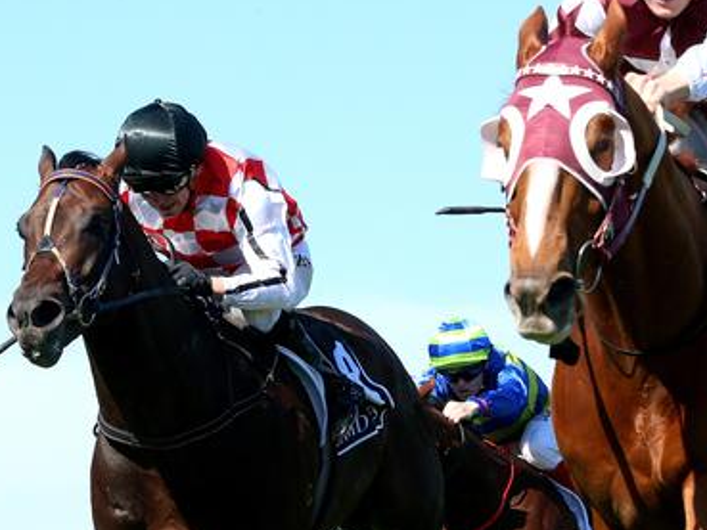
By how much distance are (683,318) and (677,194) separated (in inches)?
15.4

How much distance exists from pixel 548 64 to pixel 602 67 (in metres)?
0.16

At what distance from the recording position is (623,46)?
7868mm

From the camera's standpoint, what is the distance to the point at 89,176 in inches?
376

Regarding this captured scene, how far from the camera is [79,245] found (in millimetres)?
9219

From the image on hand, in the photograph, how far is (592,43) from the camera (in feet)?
23.3

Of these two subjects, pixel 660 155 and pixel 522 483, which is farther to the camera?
pixel 522 483

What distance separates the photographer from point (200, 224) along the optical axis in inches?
418

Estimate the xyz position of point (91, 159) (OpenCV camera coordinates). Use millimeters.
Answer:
(-1080, -434, 9815)

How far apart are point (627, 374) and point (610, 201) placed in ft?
2.82

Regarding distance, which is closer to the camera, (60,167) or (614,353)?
(614,353)

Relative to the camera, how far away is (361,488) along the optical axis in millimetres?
11382

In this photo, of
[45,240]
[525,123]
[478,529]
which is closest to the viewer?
[525,123]

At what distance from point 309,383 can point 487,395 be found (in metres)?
3.98

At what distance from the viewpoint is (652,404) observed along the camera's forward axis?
7.47 meters

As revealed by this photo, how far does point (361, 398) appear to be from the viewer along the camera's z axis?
11160 millimetres

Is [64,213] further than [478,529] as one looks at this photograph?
No

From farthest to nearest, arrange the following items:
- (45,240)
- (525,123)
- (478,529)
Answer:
1. (478,529)
2. (45,240)
3. (525,123)

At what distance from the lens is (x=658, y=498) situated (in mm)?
7499

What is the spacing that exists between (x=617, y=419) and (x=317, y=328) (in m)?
4.09

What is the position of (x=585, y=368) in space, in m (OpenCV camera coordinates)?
(0.75, 0.34, 7.74)

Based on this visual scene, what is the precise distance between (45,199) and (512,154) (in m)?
3.09

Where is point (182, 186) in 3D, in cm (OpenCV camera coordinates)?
(-74, -34, 1037)
